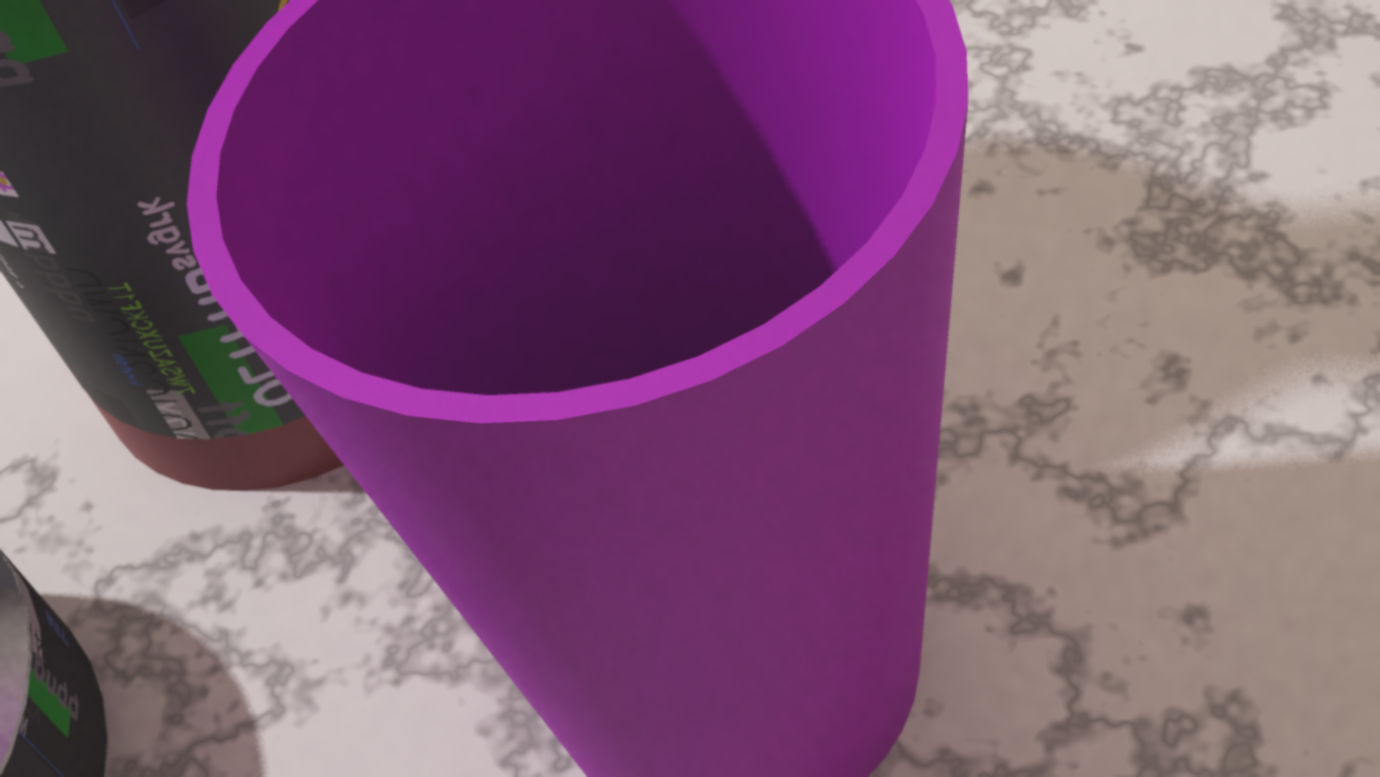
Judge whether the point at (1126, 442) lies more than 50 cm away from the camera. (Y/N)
N
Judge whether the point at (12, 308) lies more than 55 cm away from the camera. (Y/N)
N
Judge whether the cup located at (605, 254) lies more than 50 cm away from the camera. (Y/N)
N
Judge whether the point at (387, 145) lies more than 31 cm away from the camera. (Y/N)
N
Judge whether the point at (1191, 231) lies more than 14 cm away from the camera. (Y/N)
Y
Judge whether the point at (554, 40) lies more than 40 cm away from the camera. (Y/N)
N
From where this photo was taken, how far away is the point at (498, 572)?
Along the camera's viewing axis, the point at (498, 572) is 18.2 cm out.
